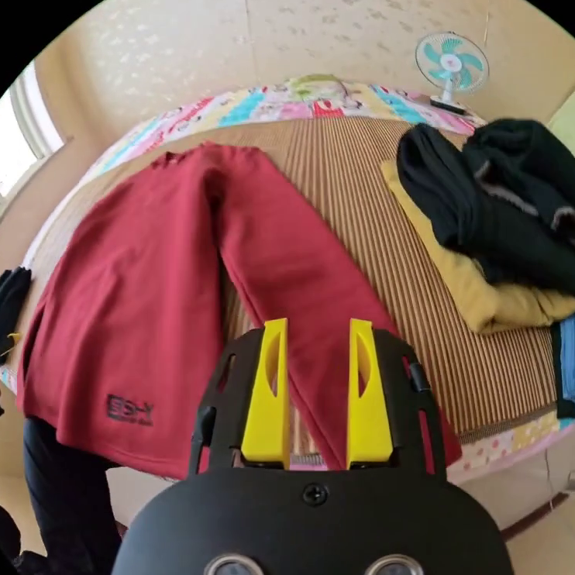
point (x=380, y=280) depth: 0.209m.
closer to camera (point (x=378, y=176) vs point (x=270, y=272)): Point (x=270, y=272).
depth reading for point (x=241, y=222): 0.270m.
